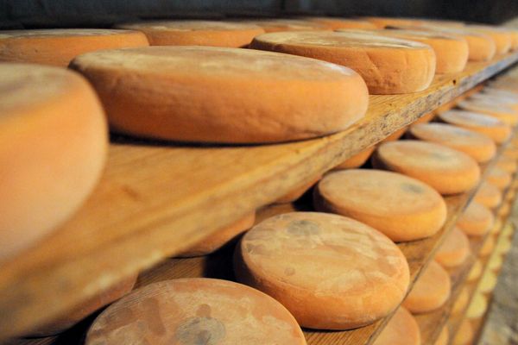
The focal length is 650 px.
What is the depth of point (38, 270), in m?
0.531
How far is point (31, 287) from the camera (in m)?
0.519
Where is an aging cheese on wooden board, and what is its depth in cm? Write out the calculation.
Position in the image: (224, 93)
Edges: (71, 65), (366, 103)
Size in the image = sqrt((366 - 71)^2 + (103 - 65)^2) = 297 px
Physical size ≈ 32.5 cm
Distance from the camera = focal length * physical size / size in the image = 650 * 32.5 / 297 = 71.1 cm
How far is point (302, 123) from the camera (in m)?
0.726
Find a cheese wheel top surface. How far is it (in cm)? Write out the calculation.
Position in the image: (324, 267)
Edges: (239, 247), (405, 288)
Size in the image = sqrt((405 - 239)^2 + (288 - 247)^2) = 171 px
Physical size ≈ 26.8 cm
Distance from the camera = focal length * physical size / size in the image = 650 * 26.8 / 171 = 101.9 cm
